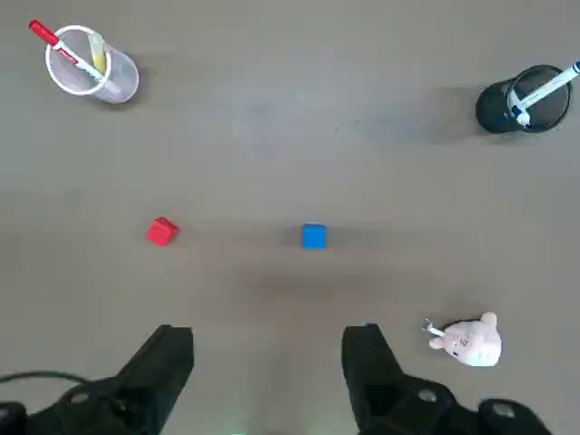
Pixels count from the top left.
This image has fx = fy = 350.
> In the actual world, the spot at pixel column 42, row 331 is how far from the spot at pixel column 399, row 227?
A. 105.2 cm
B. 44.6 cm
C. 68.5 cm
C
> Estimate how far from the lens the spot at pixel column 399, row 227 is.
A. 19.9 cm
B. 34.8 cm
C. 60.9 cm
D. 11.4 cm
C
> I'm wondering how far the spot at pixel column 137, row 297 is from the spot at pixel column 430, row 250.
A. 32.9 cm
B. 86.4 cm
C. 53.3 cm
C
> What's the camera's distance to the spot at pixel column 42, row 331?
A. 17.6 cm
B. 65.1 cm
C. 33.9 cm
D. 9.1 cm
B
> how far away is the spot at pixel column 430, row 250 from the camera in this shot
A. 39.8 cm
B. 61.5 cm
B
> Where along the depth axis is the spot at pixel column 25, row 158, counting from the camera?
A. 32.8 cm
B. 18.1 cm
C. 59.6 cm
C
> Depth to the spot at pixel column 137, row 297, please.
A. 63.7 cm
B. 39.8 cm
A
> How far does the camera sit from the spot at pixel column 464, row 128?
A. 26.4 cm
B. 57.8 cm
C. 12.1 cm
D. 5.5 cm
B
